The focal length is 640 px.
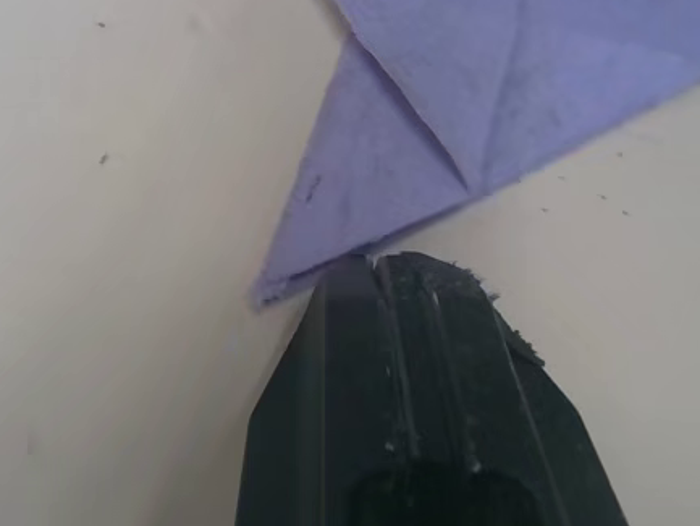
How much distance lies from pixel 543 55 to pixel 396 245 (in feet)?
0.175

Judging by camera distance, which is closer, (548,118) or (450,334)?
(450,334)

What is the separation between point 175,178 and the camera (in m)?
0.115

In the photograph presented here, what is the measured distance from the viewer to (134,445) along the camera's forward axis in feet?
0.325

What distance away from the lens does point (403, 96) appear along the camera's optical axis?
113mm

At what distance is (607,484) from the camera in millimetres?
63

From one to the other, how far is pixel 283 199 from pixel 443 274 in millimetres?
37

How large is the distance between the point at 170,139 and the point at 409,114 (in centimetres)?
4.5

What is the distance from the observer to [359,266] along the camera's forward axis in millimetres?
90

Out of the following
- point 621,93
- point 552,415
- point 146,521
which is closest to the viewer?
point 552,415

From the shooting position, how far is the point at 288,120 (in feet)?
0.384

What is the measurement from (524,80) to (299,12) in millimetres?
47

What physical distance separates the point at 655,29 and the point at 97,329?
0.409 feet

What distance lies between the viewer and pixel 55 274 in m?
0.109

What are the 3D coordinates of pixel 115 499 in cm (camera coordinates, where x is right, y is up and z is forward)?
(-3.5, -3.5, 9.6)

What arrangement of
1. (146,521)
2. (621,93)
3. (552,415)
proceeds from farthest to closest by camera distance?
(621,93) → (146,521) → (552,415)

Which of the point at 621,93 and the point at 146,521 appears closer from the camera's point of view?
the point at 146,521

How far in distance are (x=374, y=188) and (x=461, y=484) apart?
57mm

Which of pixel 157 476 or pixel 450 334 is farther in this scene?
pixel 157 476

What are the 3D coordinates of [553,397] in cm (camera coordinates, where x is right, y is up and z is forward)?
(2.2, -1.4, 6.9)

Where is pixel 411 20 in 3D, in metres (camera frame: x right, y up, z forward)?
(0.012, 0.048, 0.122)

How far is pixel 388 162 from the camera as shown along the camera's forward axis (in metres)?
0.107

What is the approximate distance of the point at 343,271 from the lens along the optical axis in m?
0.089
